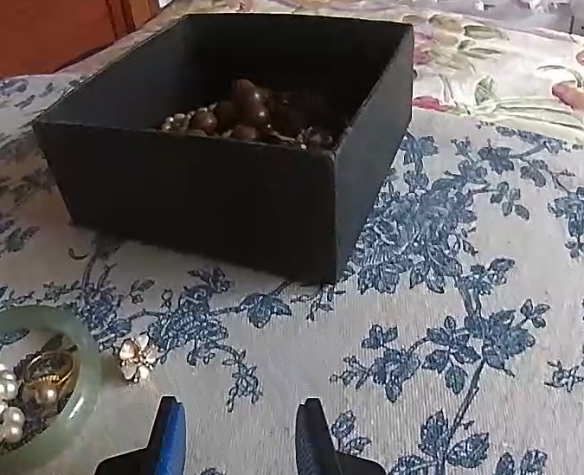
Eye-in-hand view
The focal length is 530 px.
1. Checking: how far is the spot at pixel column 491, row 220 from my camera right now?
a: 362 millimeters b: 212 millimeters
b
2. How far is the spot at pixel column 247, row 348 from where the picture was taken?
a: 39 millimeters b: 173 millimeters c: 105 millimeters d: 64 millimeters
b
3. Camera-to-spot at pixel column 128, row 329 range?
a: 182 millimeters b: 109 millimeters
a
4. So how far away from us is the spot at pixel column 503, row 239 in this picture?
a: 100 millimeters b: 203 millimeters
b
5. Give me the depth of the spot at pixel column 556, row 411.
a: 246 millimeters b: 145 millimeters c: 85 millimeters
b
6. Depth reading at the spot at pixel column 310, row 293?
a: 116 millimeters b: 189 millimeters
b
